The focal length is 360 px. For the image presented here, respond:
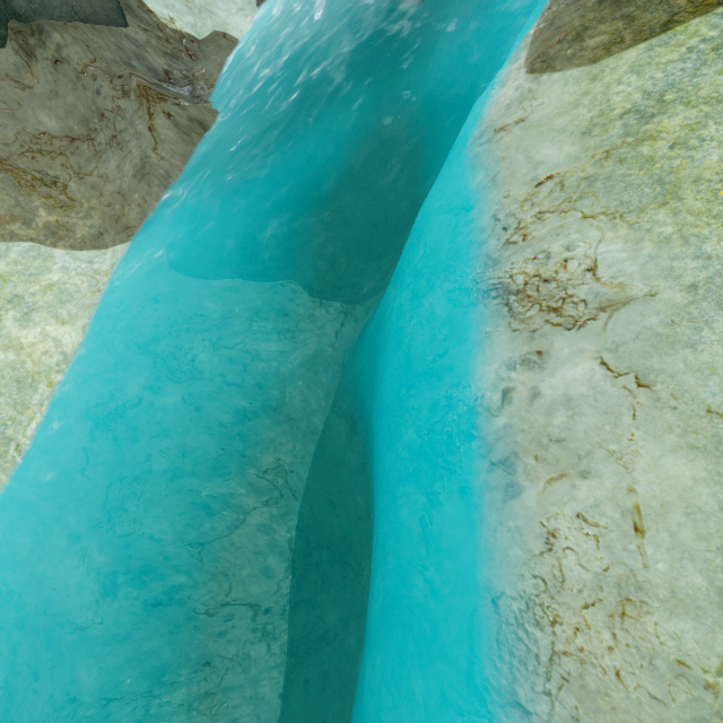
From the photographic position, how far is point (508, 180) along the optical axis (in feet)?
18.9

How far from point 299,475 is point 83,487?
634 cm

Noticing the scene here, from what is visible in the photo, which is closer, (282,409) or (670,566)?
(670,566)

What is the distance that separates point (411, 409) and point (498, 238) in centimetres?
296

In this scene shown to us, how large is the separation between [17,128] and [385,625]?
64.3ft

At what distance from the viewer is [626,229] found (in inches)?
173

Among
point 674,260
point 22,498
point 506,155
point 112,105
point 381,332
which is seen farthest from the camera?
point 112,105

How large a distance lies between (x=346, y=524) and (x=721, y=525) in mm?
10113

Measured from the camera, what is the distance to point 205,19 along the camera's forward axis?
1545cm

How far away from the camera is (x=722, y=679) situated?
2730 millimetres

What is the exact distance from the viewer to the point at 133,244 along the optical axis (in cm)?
1301

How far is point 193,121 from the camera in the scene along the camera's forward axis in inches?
518

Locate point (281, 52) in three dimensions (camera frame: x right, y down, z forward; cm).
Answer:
(-348, -1351, 1580)

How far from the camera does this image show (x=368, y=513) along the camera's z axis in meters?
10.1

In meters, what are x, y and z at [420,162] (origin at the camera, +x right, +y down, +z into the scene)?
(2.22, -7.47, 13.55)

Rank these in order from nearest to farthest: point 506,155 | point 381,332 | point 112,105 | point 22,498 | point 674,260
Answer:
1. point 674,260
2. point 506,155
3. point 381,332
4. point 22,498
5. point 112,105

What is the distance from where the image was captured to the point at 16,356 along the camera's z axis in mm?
11508

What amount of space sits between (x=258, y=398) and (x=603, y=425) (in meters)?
10.3

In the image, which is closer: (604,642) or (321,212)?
(604,642)

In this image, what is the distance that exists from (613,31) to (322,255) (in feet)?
35.1

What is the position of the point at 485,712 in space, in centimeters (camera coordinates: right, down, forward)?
(129, 365, 376)

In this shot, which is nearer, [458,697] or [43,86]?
[458,697]

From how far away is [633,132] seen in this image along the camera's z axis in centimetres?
482
